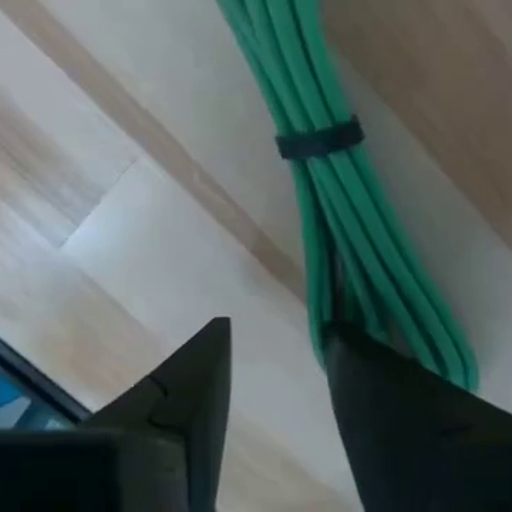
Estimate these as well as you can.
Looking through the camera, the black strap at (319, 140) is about 8.1 centimeters away.
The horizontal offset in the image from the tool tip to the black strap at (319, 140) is 0.4 centimeters right.
